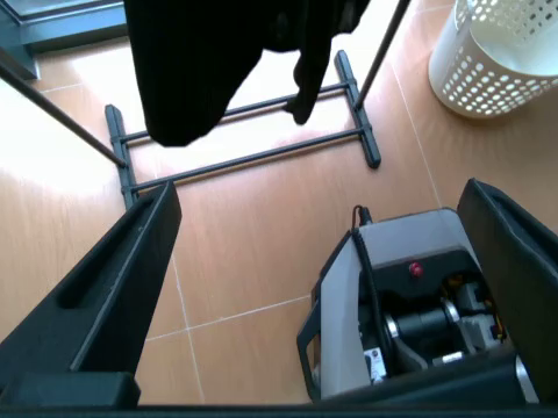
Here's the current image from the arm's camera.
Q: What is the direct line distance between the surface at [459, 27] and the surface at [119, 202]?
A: Roughly 1.09m in a straight line.
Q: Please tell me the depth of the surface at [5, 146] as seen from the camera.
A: Its depth is about 1.22m.
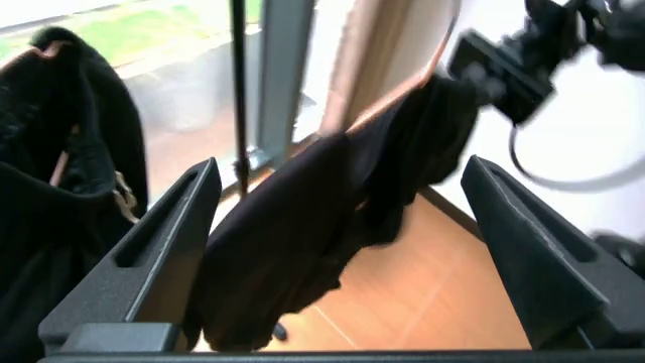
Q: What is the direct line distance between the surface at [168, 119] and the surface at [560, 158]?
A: Roughly 1.46m in a straight line.
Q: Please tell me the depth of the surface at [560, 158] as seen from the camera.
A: Its depth is about 1.22m.
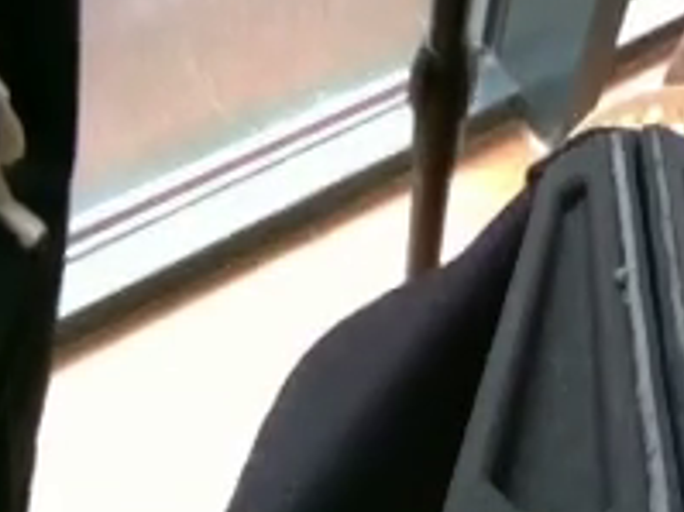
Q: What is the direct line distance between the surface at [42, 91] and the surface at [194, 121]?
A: Roughly 0.93m in a straight line.
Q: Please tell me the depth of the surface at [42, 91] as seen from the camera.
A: Its depth is about 0.48m.
